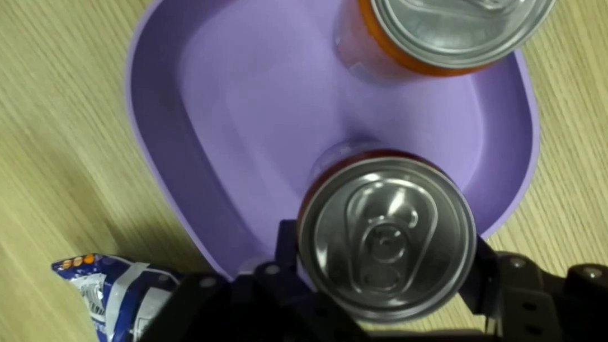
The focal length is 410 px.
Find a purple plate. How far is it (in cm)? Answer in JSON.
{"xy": [246, 98], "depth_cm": 23.1}
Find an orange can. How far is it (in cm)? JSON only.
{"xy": [403, 38], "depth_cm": 12.7}
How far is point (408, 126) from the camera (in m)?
0.233
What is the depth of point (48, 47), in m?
0.229
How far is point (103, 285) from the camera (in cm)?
20.9
